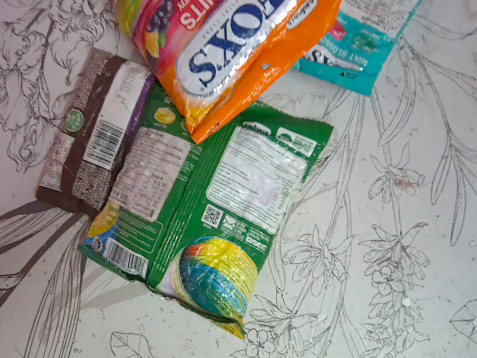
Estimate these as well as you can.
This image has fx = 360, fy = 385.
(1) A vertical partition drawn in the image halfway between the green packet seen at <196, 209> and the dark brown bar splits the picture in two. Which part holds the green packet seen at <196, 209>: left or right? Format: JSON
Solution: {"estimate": "right"}
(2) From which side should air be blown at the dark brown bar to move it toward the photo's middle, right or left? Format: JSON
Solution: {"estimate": "left"}
